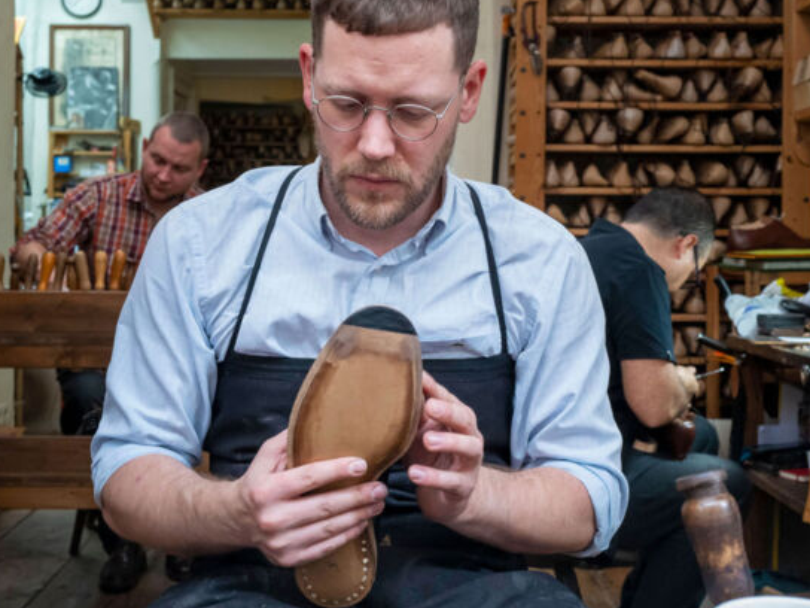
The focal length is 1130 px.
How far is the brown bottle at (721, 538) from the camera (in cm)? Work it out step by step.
Endpoints: (699, 473), (733, 599)
True size ~ 11.3 cm
Size in pixels = sqrt((733 - 699)**2 + (599 - 473)**2) = 131 px
Distance from the camera = focal length * true size / size in pixels = 1130 * 11.3 / 131 = 97.5 cm
